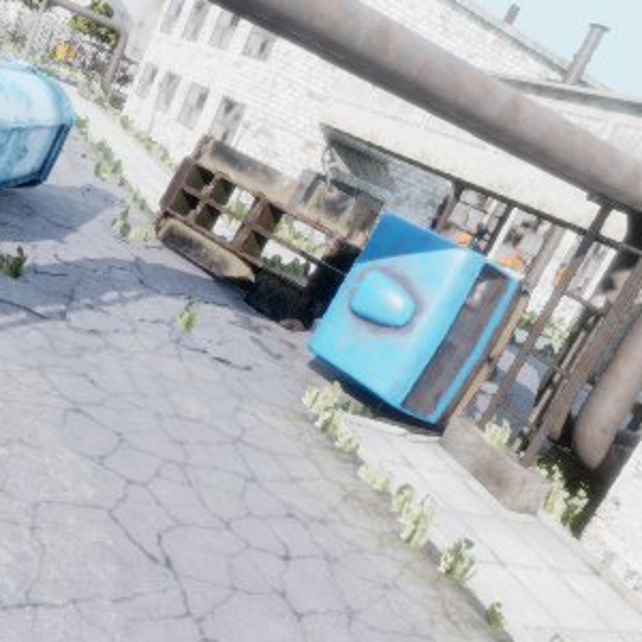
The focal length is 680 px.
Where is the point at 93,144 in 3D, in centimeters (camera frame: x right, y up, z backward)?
(-932, 724, -2628)

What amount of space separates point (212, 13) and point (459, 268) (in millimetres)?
26605

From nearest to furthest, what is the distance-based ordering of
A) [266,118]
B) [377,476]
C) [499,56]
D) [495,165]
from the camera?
[377,476] → [495,165] → [266,118] → [499,56]

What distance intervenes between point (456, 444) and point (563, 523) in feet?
6.30

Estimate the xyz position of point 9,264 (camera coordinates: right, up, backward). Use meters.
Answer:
(-4.92, 0.90, -10.13)

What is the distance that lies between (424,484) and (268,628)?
4933mm

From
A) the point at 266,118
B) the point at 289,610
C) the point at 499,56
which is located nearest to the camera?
the point at 289,610

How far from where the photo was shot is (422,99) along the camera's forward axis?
7851 mm

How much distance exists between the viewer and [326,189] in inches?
584

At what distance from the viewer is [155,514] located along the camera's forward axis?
268 inches

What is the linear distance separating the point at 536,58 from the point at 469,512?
85.9ft

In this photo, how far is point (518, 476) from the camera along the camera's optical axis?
1138cm

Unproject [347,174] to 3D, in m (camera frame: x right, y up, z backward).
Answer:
(1.00, 6.37, -29.25)

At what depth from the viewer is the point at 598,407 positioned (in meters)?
11.9

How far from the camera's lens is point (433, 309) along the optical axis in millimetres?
11448

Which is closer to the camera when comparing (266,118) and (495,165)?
(495,165)

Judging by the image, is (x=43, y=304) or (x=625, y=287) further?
(x=625, y=287)

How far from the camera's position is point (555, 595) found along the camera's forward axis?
954 centimetres

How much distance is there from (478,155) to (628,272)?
9.15 metres

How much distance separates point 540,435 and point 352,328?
3.28m

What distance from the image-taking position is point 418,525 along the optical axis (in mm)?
9174

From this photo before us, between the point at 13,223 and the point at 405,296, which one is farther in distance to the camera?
the point at 13,223

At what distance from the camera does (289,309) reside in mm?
14790
